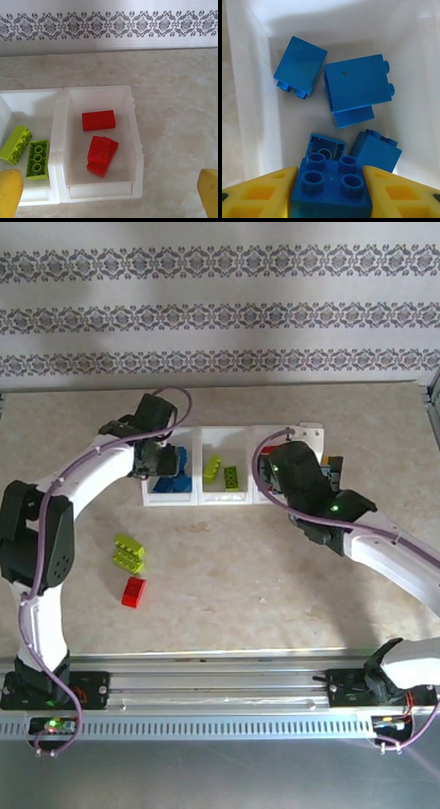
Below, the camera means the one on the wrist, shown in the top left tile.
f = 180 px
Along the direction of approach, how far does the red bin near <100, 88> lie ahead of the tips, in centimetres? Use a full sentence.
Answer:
To be level with the red bin near <100, 88>, the gripper must still advance 23.8 cm.
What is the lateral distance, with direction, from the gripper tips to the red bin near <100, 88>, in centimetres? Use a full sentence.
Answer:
The TCP must translate sideways to align with the red bin near <100, 88>, by 1.5 cm to the left.
